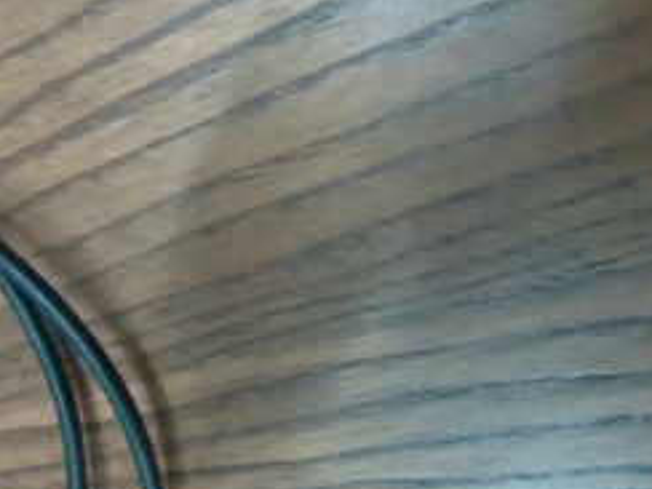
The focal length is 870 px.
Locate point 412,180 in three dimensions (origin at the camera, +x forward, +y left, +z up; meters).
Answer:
(0.145, -0.015, 0.011)

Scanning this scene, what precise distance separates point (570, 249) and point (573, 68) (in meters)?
0.03

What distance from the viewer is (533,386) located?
0.15m

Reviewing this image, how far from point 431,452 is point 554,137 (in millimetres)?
63

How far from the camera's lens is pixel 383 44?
0.14 metres

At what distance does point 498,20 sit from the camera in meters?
0.13

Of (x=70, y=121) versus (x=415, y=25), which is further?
(x=70, y=121)

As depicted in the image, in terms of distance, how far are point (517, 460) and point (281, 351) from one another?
0.154ft

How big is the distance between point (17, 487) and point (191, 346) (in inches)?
2.32

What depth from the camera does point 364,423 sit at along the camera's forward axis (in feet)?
0.54

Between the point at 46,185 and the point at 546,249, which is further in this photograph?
the point at 46,185

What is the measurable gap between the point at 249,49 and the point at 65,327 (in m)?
0.07

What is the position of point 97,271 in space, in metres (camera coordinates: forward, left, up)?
(0.168, 0.044, -0.005)

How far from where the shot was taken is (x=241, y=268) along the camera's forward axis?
15.9 cm

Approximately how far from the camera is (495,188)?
14.2 cm

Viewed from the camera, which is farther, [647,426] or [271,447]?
[271,447]

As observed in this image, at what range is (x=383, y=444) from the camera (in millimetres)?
164

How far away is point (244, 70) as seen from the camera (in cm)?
14.6

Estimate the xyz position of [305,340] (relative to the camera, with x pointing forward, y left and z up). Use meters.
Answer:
(0.161, 0.004, -0.017)

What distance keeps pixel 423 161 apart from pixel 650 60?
0.04m

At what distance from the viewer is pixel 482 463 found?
0.16 meters
